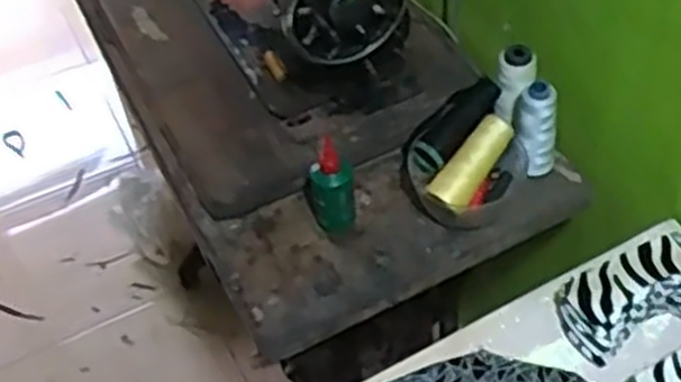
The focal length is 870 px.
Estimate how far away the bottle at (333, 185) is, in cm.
88.8
